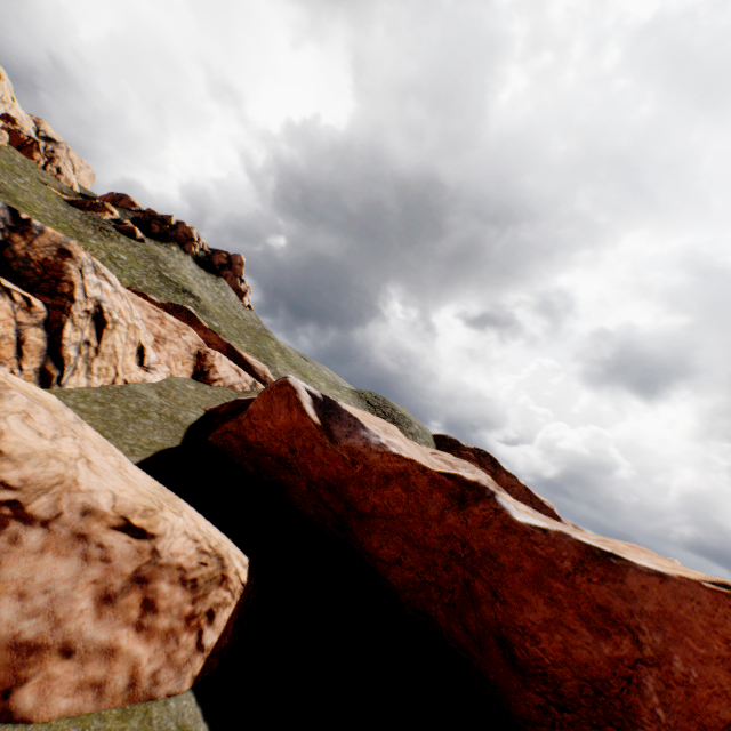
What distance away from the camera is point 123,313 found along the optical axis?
2098 cm

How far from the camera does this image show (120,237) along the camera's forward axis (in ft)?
171

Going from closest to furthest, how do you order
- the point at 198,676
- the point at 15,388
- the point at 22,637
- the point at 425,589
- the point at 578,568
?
the point at 22,637
the point at 198,676
the point at 15,388
the point at 578,568
the point at 425,589

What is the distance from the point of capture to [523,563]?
42.2 ft

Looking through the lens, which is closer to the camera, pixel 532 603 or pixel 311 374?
pixel 532 603

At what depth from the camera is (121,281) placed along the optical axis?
39.7m

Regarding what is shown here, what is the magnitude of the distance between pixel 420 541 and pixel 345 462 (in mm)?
4629

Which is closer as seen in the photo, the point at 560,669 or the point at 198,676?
the point at 198,676

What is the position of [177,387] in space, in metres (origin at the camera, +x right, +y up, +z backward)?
(-12.75, -1.51, -24.80)

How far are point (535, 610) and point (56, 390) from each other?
2144cm

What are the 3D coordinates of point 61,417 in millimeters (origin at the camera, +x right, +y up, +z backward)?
(-9350, -1596, -11227)

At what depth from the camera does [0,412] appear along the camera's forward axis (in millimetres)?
8852

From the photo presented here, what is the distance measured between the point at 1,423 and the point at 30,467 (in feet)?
4.63

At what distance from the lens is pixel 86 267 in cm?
1872

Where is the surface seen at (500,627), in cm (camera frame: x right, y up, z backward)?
(496, -960, -1339)

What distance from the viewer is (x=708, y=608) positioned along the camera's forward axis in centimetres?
1132

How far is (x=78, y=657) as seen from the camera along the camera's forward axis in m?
7.36

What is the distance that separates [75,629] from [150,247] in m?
61.5

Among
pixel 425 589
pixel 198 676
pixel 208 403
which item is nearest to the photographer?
pixel 198 676

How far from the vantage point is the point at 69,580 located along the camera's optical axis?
7770mm

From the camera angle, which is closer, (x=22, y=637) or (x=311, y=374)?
(x=22, y=637)

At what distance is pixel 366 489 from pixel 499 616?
674 centimetres

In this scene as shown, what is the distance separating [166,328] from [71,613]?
23778 mm
